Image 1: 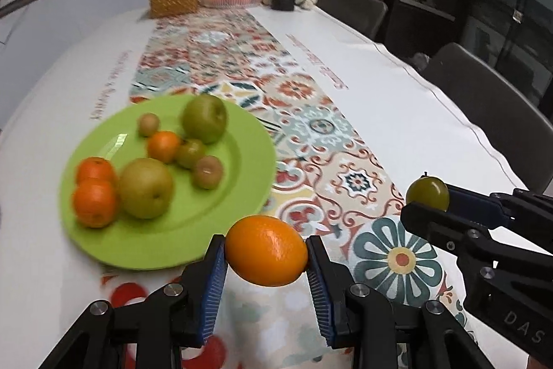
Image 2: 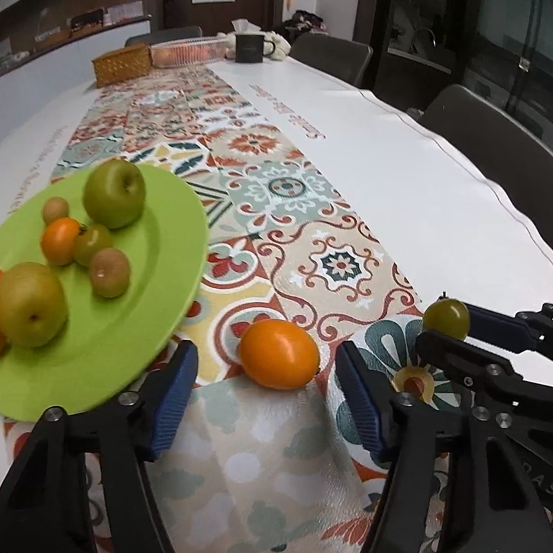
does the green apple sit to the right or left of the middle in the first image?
left
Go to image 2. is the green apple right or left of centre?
left
